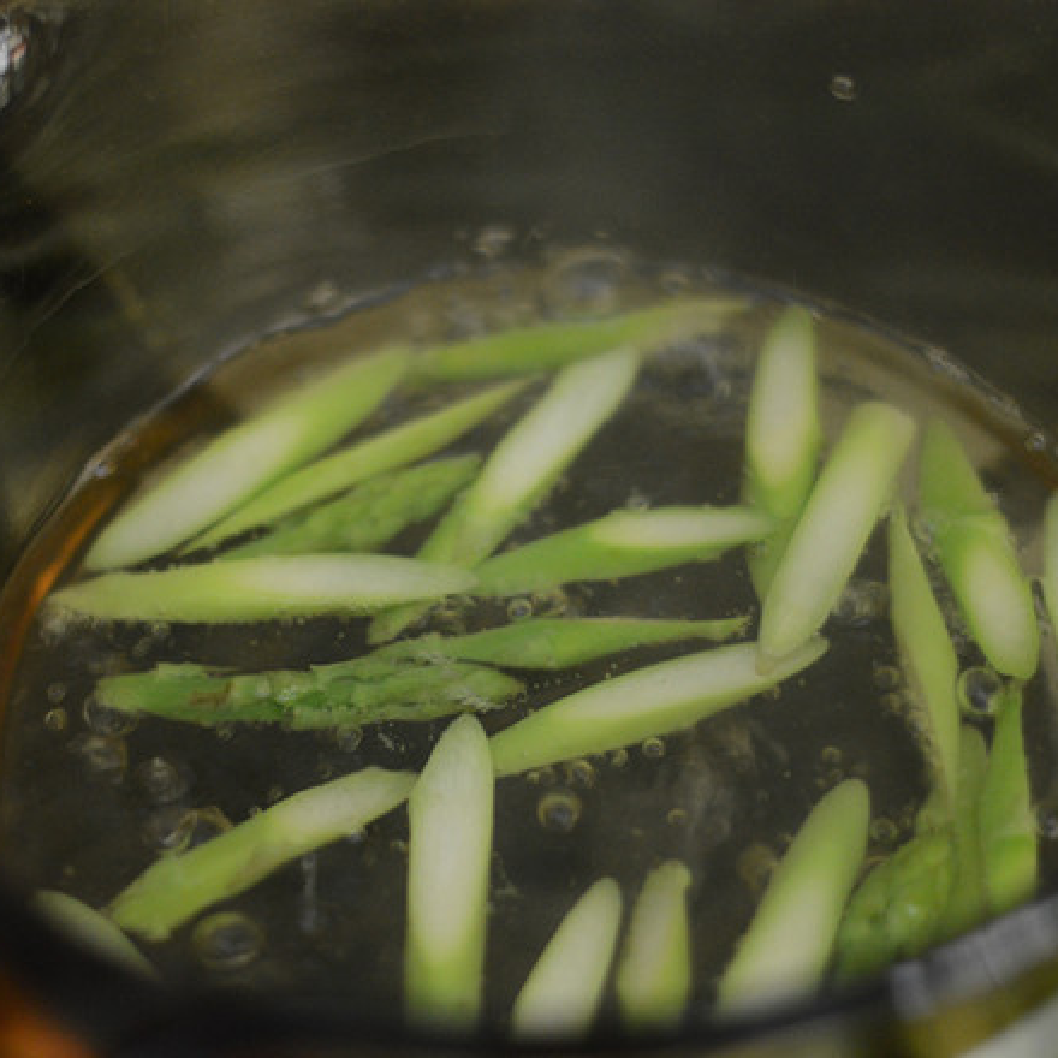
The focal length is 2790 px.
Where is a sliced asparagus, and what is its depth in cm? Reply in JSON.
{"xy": [263, 590], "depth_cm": 34.4}
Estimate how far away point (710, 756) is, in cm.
32.6
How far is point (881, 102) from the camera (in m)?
0.35
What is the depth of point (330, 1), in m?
0.35
